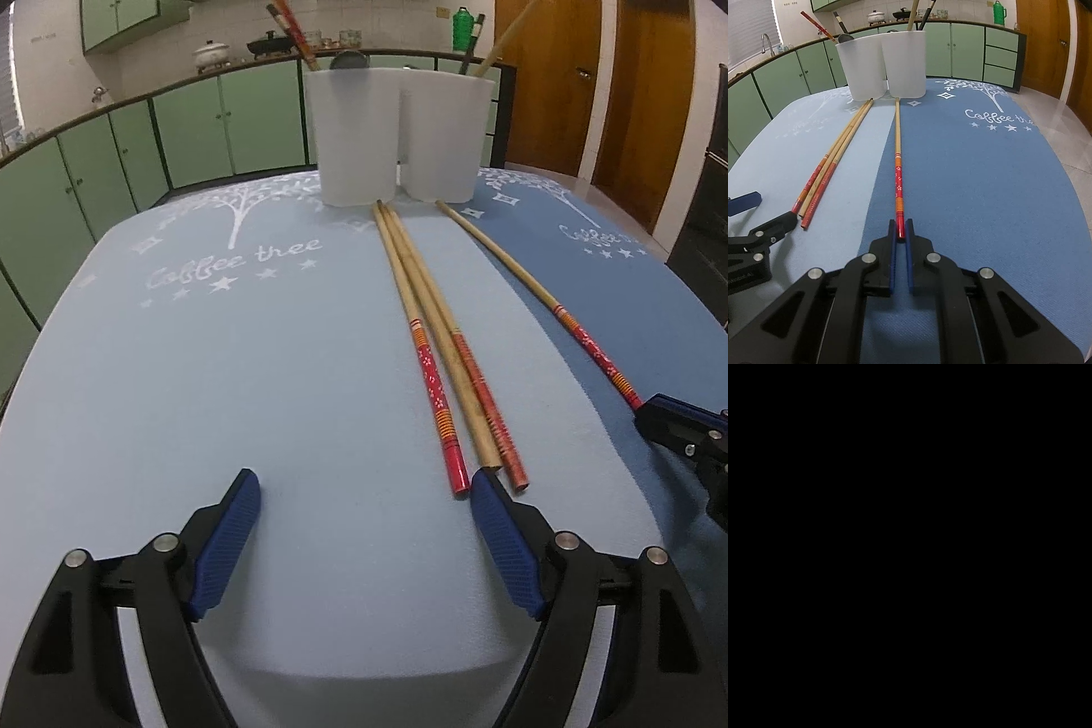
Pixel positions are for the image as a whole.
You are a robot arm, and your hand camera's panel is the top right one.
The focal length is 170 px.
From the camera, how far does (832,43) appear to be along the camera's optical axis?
1.38 m

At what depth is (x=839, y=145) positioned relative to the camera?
0.644 ft

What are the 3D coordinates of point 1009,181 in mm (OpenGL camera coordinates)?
(97, 1, -148)

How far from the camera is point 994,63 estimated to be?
4.556 feet

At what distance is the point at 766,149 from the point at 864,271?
310 mm

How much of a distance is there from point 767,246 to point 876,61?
292 millimetres

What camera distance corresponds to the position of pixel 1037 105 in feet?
4.56

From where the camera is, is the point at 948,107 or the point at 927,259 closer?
the point at 927,259

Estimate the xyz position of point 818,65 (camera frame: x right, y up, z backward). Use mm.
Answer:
(-944, 1238, -1306)

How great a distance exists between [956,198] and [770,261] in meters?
0.18

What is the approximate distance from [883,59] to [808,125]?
176 millimetres

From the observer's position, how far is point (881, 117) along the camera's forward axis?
236mm

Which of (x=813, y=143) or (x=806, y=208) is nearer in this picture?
(x=806, y=208)

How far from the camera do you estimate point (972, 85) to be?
0.31 meters

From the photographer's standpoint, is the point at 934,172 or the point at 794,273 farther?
the point at 934,172

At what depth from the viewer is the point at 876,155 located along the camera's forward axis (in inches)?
7.23

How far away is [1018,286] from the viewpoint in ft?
0.29

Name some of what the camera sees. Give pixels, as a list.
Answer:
- black wok (904, 12)
- faucet (771, 50)
- white pot (876, 15)
- green thermos (999, 12)
